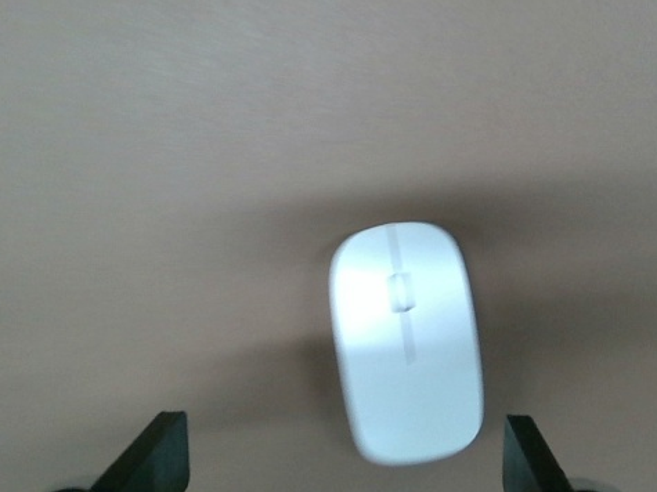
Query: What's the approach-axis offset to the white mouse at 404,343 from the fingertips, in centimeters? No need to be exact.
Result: I'd say 5 centimeters.
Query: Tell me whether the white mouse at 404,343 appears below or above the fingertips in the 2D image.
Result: The white mouse at 404,343 appears above the fingertips in the 2D image.
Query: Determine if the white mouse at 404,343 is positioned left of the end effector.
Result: No.
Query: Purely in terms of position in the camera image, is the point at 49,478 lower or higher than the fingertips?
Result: In the camera image, the point at 49,478 appears lower than the fingertips.
